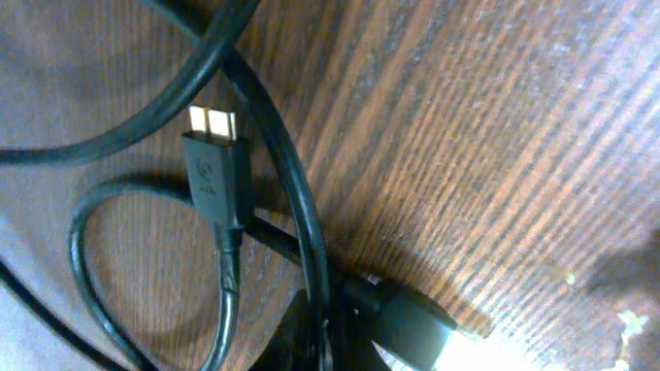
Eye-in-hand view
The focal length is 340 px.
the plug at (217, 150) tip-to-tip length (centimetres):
3
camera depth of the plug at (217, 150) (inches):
3
